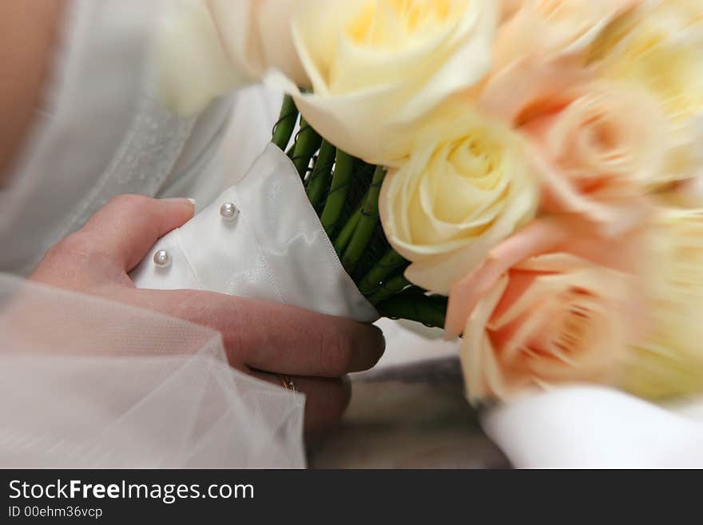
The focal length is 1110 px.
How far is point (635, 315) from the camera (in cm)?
36.3
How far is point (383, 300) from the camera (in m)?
0.441
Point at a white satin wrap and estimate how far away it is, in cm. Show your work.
Pixel: (259, 248)
Edges: (165, 236), (371, 305)
Apparent size = sqrt((371 - 165)^2 + (305 - 236)^2) = 217 px
Actual size: about 8.4 cm
Depth = focal length * actual size / apparent size = 1110 * 8.4 / 217 = 43.0 cm
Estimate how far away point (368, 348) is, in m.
0.445
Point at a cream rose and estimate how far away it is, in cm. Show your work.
Pixel: (457, 198)
Edges: (407, 276), (502, 126)
Apparent size = sqrt((502 - 407)^2 + (276 - 126)^2) = 178 px
Actual size: about 5.8 cm
Depth = focal length * actual size / apparent size = 1110 * 5.8 / 178 = 36.2 cm
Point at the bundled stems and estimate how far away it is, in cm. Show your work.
Pixel: (359, 224)
Edges: (283, 99), (432, 326)
Apparent size = sqrt((432 - 283)^2 + (326 - 99)^2) = 272 px
Actual size: about 10.4 cm
Depth = focal length * actual size / apparent size = 1110 * 10.4 / 272 = 42.4 cm
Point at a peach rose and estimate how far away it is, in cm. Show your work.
Pixel: (544, 310)
Edges: (462, 364), (637, 246)
Apparent size = sqrt((637 - 462)^2 + (364 - 246)^2) = 211 px
Actual size: about 6.9 cm
Depth = focal length * actual size / apparent size = 1110 * 6.9 / 211 = 36.3 cm
